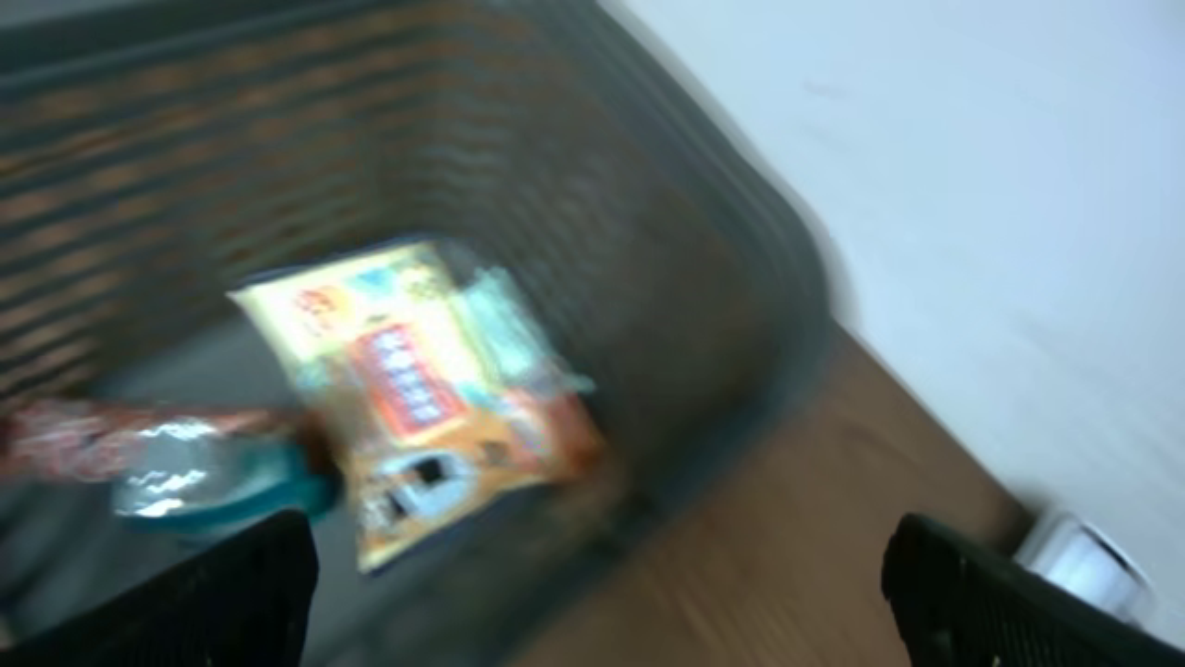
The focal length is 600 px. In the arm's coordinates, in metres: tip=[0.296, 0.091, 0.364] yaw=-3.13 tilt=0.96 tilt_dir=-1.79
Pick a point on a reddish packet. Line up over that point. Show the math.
Reddish packet: at (54, 436)
Spot straight below the gripper: (427, 611)
Offset right in the picture: about -0.227 m
Offset up in the picture: about 0.090 m
Picture right, in the arm's axes = (cos(yaw), sin(yaw)) = (cos(-3.13), sin(-3.13)) = (-1.000, -0.012)
Picture up, in the arm's axes = (-sin(yaw), cos(yaw)) = (0.012, -1.000)
Move = offset right * picture right + offset up * picture up = -0.227 * (-1.000, -0.012) + 0.090 * (0.012, -1.000) = (0.228, -0.087) m
Goal = tip + move = (0.296, 0.091) + (0.228, -0.087) = (0.524, 0.004) m
Length of the move = sqrt(0.228^2 + (-0.087)^2) = 0.244 m
Lined up before the move (within 0.02 m)? 0.244 >= 0.02, so no
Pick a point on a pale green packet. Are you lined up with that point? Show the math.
Pale green packet: at (504, 310)
Spot straight below the gripper: (427, 611)
Offset right in the picture: about 0.031 m
Offset up in the picture: about 0.218 m
Picture right, in the arm's axes = (cos(yaw), sin(yaw)) = (cos(-3.13), sin(-3.13)) = (-1.000, -0.012)
Picture up, in the arm's axes = (-sin(yaw), cos(yaw)) = (0.012, -1.000)
Move = offset right * picture right + offset up * picture up = 0.031 * (-1.000, -0.012) + 0.218 * (0.012, -1.000) = (-0.028, -0.218) m
Goal = tip + move = (0.296, 0.091) + (-0.028, -0.218) = (0.268, -0.127) m
Length of the move = sqrt((-0.028)^2 + (-0.218)^2) = 0.220 m
Lined up (within 0.02 m)? 0.220 >= 0.02, so no
